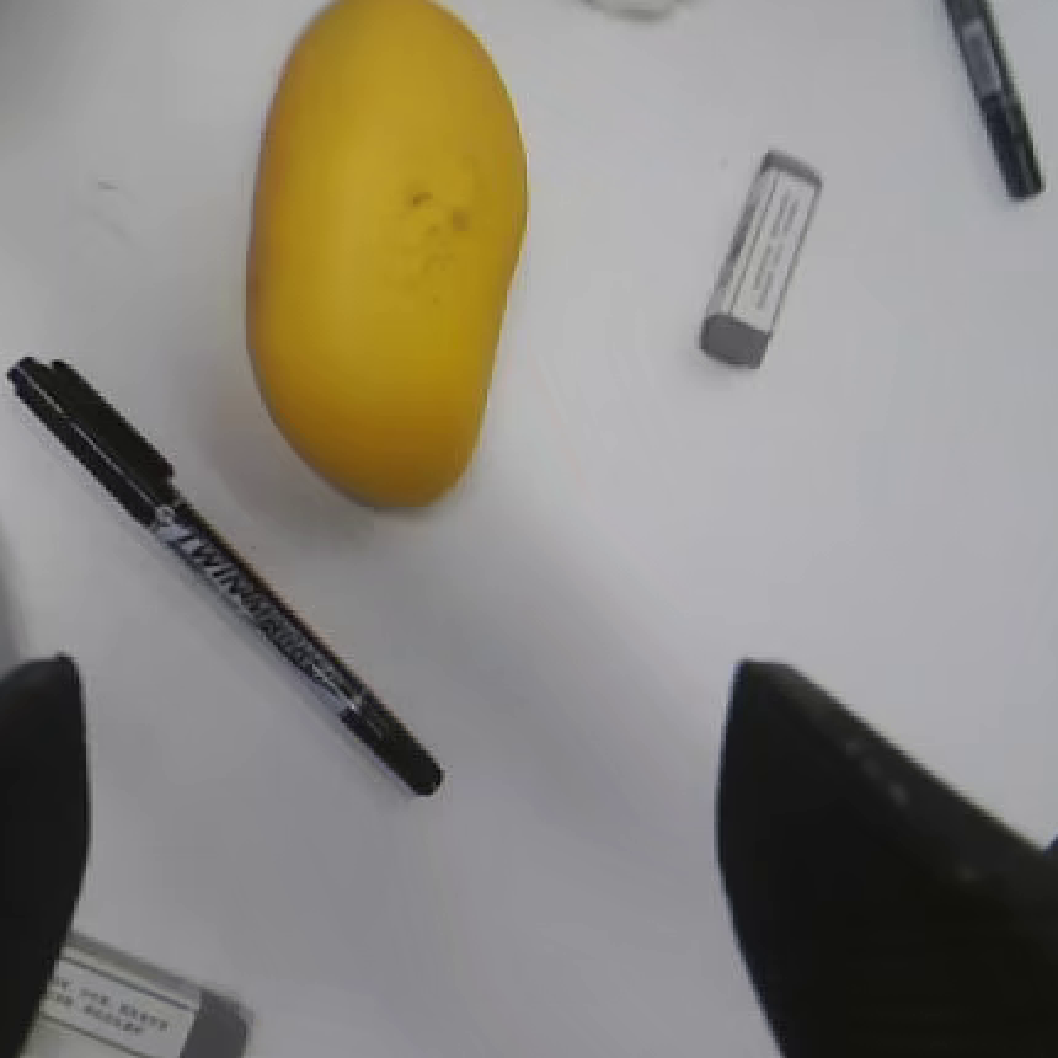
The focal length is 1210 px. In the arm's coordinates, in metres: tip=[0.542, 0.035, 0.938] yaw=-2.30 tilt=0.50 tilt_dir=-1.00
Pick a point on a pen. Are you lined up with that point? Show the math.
Pen: at (225, 574)
Going straight down, the gripper lands at: (286, 656)
Gap right in the image ~ -0.014 m
Gap up in the image ~ 0.018 m
Image right, in the arm's axes = (cos(yaw), sin(yaw)) = (cos(-2.30), sin(-2.30)) = (-0.666, -0.746)
Image up, in the arm's axes = (-sin(yaw), cos(yaw)) = (0.746, -0.666)
Move = gap right * image right + gap up * image up = -0.014 * (-0.666, -0.746) + 0.018 * (0.746, -0.666) = (0.023, -0.002) m
New position = tip + move = (0.542, 0.035) + (0.023, -0.002) = (0.565, 0.033) m
Length of the move = sqrt(0.023**2 + (-0.002)**2) = 0.023 m
Lined up (within 0.02 m)? 0.023 >= 0.02, so no
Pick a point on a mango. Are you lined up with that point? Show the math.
Mango: at (387, 234)
Going straight down, the gripper lands at: (286, 656)
Gap right in the image ~ 0.017 m
Gap up in the image ~ 0.089 m
Image right, in the arm's axes = (cos(yaw), sin(yaw)) = (cos(-2.30), sin(-2.30)) = (-0.666, -0.746)
Image up, in the arm's axes = (-sin(yaw), cos(yaw)) = (0.746, -0.666)
Move = gap right * image right + gap up * image up = 0.017 * (-0.666, -0.746) + 0.089 * (0.746, -0.666) = (0.055, -0.072) m
New position = tip + move = (0.542, 0.035) + (0.055, -0.072) = (0.597, -0.037) m
Length of the move = sqrt(0.055**2 + (-0.072)**2) = 0.091 m
Lined up (within 0.02 m)? 0.091 >= 0.02, so no
